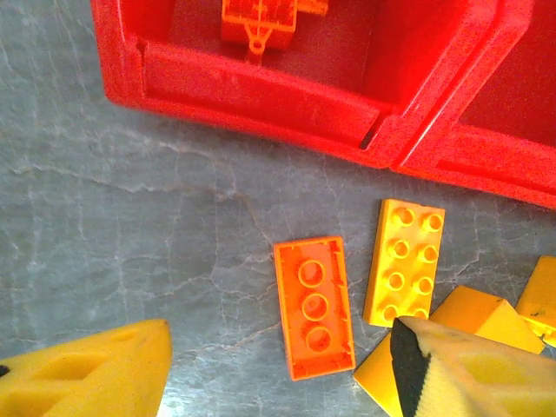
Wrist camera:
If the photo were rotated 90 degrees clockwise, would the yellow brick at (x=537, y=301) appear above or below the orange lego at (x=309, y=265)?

below

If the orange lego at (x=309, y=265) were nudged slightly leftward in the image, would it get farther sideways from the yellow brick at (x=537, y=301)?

yes

